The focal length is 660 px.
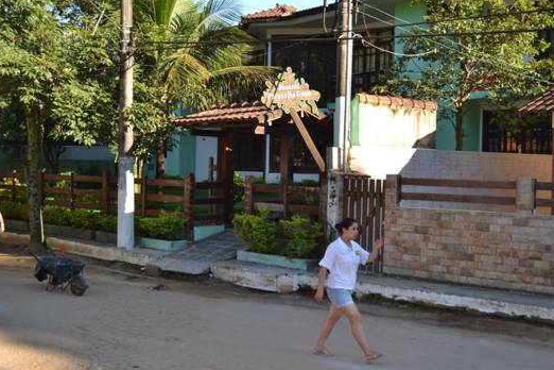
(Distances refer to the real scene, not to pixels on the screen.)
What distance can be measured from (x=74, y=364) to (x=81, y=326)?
67.6 inches

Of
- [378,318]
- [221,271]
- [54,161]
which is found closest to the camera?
[378,318]

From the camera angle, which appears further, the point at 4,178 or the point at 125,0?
the point at 4,178

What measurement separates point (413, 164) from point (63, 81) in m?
7.52

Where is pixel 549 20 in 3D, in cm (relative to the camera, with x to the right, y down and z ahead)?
(627, -378, 1502)

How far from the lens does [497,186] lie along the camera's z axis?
10.1 m

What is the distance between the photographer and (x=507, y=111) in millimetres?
16275

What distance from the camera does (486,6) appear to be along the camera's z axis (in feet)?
49.4

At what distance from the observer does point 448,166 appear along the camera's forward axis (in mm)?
13908

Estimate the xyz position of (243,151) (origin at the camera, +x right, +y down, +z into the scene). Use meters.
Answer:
(-1.24, -1.24, 24.40)

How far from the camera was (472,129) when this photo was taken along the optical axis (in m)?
18.6

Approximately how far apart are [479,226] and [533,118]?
7.12m

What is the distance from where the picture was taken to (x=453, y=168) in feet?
46.0

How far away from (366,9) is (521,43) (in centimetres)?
659

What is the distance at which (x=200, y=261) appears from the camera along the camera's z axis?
517 inches

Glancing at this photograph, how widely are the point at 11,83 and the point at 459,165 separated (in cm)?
967

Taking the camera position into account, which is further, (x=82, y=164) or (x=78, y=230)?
(x=82, y=164)

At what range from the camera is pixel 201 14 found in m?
16.7

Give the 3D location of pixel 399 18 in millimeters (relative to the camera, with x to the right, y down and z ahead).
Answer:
(3595, -4871, 19148)

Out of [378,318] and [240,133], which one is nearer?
[378,318]

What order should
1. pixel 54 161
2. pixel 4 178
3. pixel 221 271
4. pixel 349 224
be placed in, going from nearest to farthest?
pixel 349 224
pixel 221 271
pixel 4 178
pixel 54 161

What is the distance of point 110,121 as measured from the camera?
47.6 feet

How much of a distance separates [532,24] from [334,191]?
681 cm
